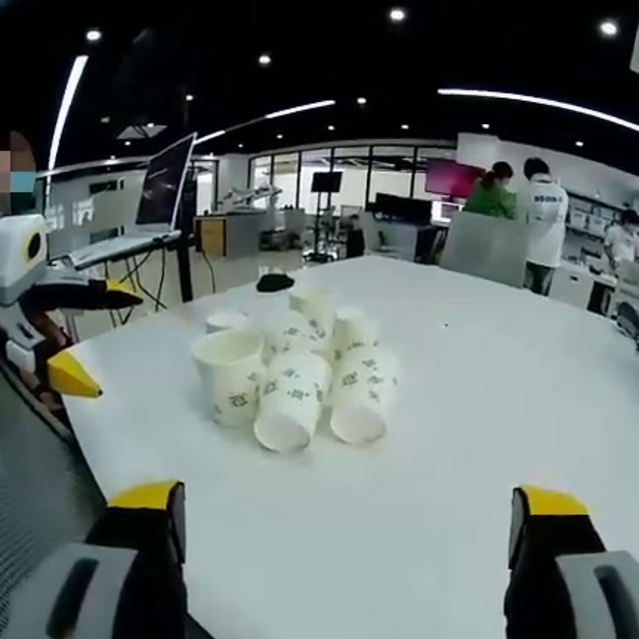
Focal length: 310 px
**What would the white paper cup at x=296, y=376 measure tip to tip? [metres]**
About 0.100m.

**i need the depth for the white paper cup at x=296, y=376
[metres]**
About 0.292m.

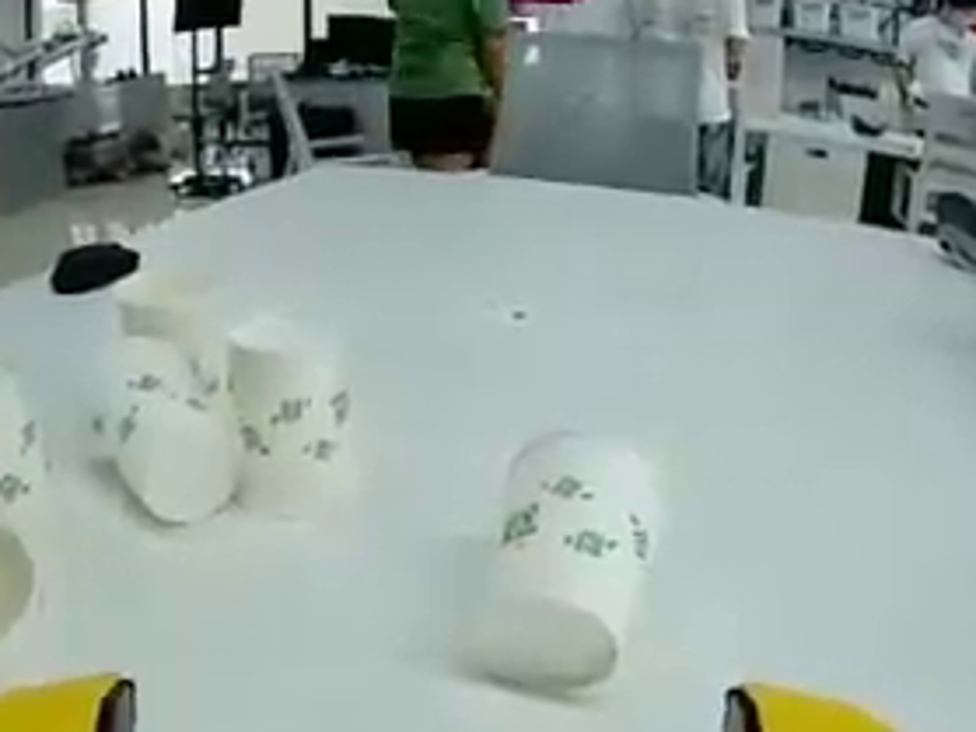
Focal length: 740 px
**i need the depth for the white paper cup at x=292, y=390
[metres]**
About 0.341m.

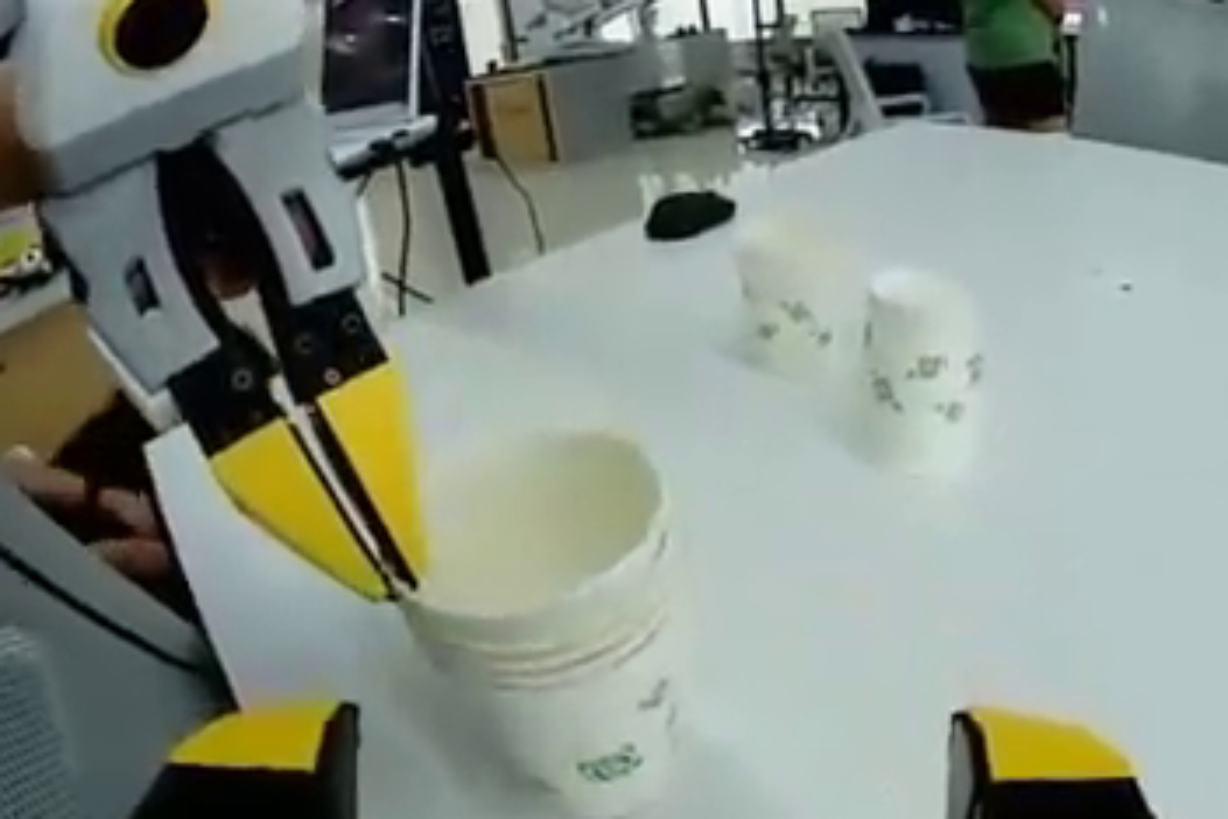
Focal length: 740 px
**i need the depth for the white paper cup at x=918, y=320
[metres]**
About 0.316m.

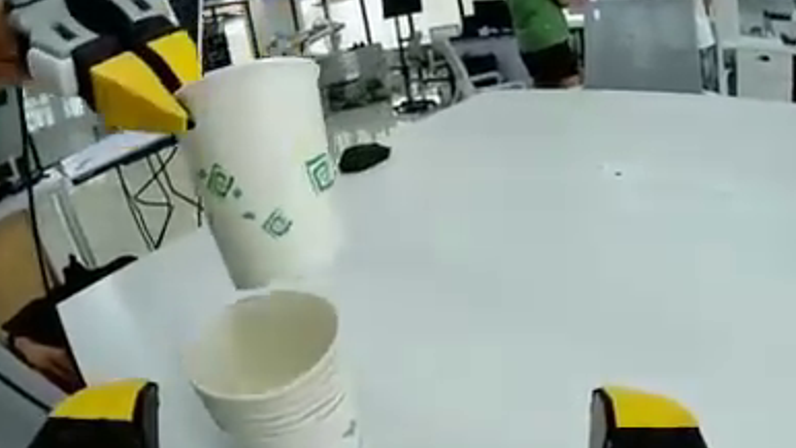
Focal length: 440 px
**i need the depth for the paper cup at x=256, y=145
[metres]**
About 0.157m.

